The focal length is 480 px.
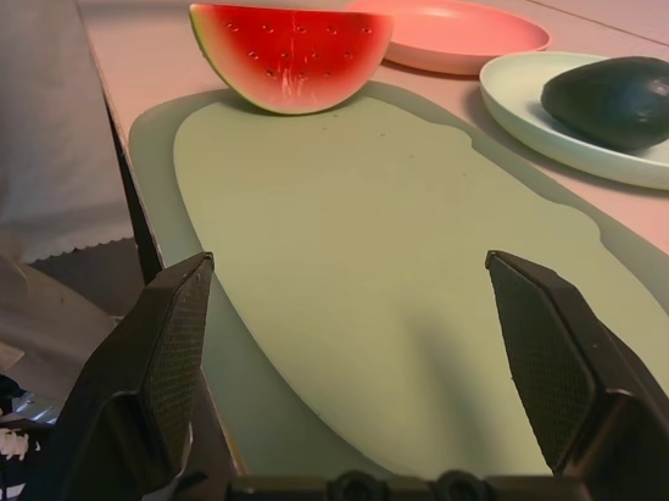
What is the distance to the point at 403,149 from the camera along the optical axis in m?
0.307

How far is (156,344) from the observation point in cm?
8.6

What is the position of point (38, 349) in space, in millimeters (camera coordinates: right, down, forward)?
(-298, 100, 468)

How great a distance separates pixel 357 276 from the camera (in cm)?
21.5

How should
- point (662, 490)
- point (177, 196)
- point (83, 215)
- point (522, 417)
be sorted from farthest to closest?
point (83, 215) → point (177, 196) → point (522, 417) → point (662, 490)

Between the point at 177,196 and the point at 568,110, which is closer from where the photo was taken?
the point at 177,196

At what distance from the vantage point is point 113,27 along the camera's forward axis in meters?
0.448

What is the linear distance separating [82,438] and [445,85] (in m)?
0.389

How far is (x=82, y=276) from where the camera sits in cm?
130.4

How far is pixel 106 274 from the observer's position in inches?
52.00

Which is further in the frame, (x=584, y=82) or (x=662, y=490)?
(x=584, y=82)

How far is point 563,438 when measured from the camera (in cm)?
9.0

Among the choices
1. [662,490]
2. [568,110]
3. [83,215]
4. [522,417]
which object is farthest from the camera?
[83,215]

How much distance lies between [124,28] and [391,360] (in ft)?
1.418

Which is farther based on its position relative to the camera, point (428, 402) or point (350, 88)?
point (350, 88)

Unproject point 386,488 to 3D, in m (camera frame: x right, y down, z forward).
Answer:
(0.007, 0.030, 0.062)

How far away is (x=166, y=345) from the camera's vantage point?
0.295 feet

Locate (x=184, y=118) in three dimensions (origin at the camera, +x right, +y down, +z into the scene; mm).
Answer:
(-101, -89, 316)

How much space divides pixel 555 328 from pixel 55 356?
520 mm

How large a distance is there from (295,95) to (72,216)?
3.914 feet

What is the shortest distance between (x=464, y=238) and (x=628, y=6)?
642mm

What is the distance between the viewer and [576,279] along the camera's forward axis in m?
0.226

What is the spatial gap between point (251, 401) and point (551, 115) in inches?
11.42
